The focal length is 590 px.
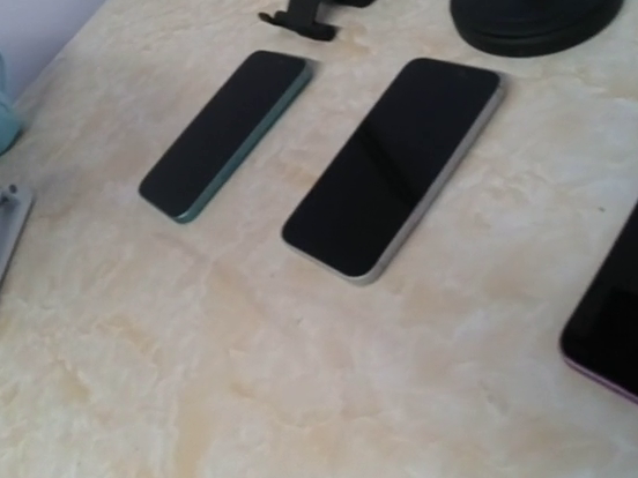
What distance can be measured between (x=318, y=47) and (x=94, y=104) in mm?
255

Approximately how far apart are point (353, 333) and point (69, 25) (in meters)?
0.65

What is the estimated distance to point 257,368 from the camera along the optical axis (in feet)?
0.99

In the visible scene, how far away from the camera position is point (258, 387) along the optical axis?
295 millimetres

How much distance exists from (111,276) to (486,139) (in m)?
0.26

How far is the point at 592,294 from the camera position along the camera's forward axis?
9.31 inches

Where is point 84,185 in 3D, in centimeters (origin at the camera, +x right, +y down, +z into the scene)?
(-19.8, -4.6, 47.8)

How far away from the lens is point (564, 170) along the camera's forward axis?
28.2cm

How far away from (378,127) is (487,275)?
11.8 centimetres

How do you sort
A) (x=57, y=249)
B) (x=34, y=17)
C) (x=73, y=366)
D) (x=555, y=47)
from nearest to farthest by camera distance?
1. (x=555, y=47)
2. (x=73, y=366)
3. (x=57, y=249)
4. (x=34, y=17)

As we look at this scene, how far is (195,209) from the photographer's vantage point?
38.5 centimetres

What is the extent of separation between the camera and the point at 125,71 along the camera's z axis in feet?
1.85

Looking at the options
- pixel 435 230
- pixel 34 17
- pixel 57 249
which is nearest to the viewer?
pixel 435 230

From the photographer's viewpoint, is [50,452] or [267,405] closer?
[267,405]

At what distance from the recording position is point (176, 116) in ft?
1.53

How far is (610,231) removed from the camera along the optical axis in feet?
0.83

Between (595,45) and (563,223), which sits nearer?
(563,223)

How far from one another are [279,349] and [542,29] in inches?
9.23

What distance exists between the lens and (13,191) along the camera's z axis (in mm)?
499

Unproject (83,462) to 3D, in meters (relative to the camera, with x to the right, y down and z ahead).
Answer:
(-0.137, 0.131, 0.318)

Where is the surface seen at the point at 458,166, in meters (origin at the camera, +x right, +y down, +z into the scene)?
(0.075, -0.039, 0.313)

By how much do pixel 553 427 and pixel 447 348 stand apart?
59mm

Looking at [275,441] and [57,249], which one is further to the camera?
[57,249]
